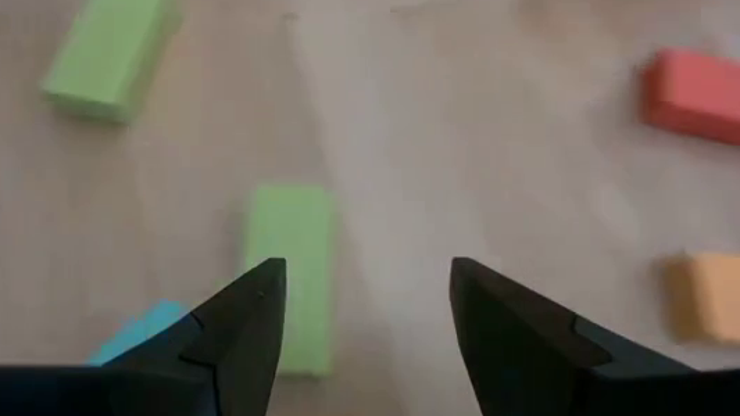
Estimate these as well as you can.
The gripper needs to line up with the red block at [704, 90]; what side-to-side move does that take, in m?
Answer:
0.138 m right
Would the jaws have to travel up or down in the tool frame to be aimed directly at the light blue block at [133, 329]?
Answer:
Down
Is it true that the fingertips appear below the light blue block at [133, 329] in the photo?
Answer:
No
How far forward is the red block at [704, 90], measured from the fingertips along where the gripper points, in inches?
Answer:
Roughly 3.3 in
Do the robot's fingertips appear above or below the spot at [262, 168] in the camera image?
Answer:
Below
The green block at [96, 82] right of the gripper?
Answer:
No
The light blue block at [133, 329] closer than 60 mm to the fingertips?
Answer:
No
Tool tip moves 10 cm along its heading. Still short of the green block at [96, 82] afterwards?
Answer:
No
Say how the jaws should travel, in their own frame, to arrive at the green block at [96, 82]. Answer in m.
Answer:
0.095 m left; 0.037 m up; 0.074 m forward
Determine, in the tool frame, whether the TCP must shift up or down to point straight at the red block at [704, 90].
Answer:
Up
